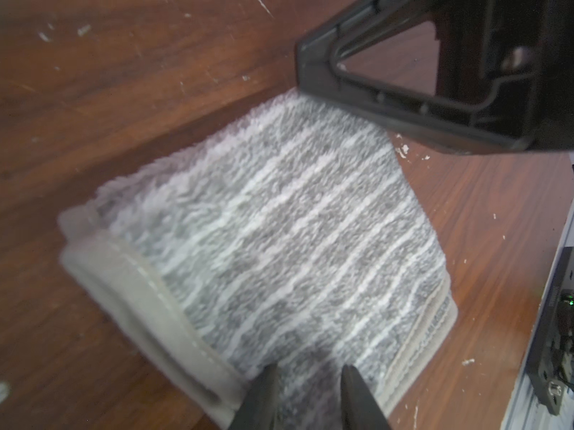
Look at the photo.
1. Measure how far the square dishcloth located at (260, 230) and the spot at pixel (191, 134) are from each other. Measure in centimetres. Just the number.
4.4
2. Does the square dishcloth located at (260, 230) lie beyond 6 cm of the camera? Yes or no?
Yes.
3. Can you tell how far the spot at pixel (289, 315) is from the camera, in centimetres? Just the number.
9.0
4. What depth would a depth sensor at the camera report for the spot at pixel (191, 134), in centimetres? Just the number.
9.7
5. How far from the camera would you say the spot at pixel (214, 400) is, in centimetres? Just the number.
8.2
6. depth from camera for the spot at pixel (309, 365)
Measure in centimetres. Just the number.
9.0
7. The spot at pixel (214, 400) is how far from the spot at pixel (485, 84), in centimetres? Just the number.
14.1
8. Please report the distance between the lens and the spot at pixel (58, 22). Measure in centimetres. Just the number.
8.5
